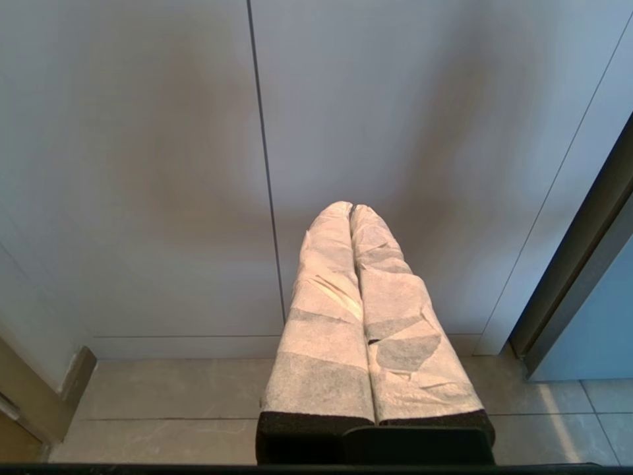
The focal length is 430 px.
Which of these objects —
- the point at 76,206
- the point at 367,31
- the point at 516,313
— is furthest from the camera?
the point at 516,313

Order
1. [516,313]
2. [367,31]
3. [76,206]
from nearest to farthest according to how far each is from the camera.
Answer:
[367,31], [76,206], [516,313]

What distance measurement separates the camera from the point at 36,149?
2.076 ft

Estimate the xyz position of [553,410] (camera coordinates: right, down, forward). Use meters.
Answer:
(0.547, 0.398, 0.981)

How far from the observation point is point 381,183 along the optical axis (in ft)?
2.282

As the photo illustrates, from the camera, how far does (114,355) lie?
3.517ft

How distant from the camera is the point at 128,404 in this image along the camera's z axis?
1.020 metres

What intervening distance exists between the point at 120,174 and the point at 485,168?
0.575m

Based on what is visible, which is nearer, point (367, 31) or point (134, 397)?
point (367, 31)

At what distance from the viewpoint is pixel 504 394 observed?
3.319 ft

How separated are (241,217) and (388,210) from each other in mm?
254

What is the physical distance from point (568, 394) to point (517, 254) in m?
0.437

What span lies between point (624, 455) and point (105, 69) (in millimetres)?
1215

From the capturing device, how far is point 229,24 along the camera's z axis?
51.5 cm

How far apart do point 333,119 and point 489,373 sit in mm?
776

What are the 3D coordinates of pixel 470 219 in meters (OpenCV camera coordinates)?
(0.269, -0.032, 0.753)

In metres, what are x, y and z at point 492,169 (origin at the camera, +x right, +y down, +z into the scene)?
(0.276, -0.107, 0.678)

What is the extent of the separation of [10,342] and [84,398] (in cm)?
30.8

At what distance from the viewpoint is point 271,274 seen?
2.811 feet

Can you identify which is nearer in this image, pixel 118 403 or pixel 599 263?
pixel 599 263

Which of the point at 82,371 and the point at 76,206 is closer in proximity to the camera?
the point at 76,206

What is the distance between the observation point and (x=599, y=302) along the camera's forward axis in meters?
0.793

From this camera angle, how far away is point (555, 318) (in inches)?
34.92
